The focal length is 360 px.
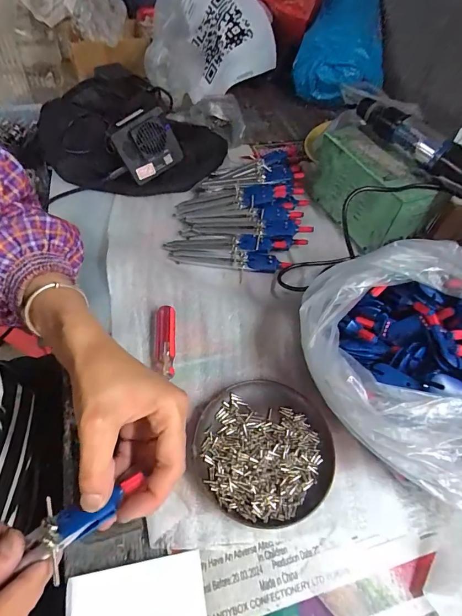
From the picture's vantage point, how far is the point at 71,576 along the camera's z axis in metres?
0.254

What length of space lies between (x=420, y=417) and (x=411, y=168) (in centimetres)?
31.4

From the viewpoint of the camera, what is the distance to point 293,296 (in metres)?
0.426

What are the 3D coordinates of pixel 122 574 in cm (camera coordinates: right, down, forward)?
(-7.8, 19.2, 25.8)

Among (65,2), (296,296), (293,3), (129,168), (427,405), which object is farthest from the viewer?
(65,2)

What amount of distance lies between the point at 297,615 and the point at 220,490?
97mm

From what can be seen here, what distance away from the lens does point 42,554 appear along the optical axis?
0.213 m

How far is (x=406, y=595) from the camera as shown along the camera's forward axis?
0.867 ft

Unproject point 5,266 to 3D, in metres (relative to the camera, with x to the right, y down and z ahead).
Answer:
(-0.186, -0.034, 0.296)

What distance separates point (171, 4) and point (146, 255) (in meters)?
0.532

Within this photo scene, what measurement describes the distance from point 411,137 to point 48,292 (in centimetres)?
43.4

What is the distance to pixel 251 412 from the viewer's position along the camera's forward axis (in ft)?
1.088

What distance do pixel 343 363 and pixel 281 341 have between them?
0.334 feet

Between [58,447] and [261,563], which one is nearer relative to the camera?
[261,563]

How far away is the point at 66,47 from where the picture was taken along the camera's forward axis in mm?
707

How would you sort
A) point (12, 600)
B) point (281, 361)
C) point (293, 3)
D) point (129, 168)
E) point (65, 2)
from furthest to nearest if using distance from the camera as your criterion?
1. point (65, 2)
2. point (293, 3)
3. point (129, 168)
4. point (281, 361)
5. point (12, 600)

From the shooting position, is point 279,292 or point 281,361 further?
point 279,292

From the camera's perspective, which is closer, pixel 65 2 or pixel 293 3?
pixel 293 3

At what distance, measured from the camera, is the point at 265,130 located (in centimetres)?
65.9

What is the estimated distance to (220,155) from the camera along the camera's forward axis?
0.565m

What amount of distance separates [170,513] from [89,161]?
442 mm

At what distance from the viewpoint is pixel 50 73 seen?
104.9cm

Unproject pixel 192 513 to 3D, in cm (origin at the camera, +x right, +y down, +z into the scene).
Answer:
(-3.0, 16.3, 28.6)
